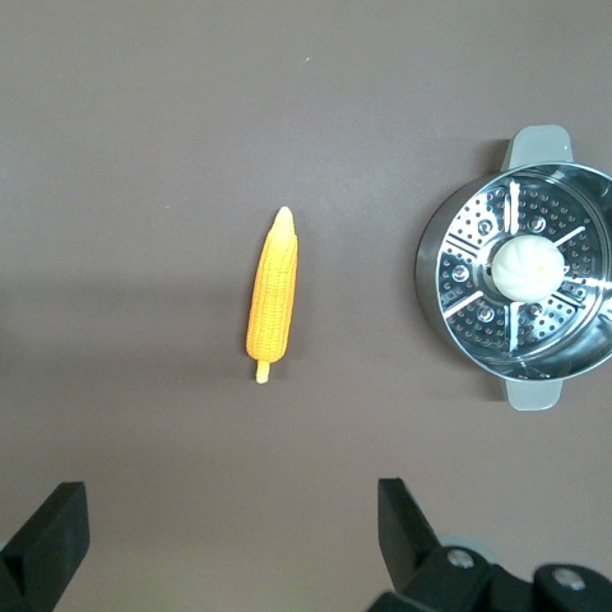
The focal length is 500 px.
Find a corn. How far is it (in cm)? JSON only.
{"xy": [273, 292], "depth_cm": 56.3}
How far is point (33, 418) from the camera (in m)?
0.64
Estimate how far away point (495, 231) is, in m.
0.58
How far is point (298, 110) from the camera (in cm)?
56.9
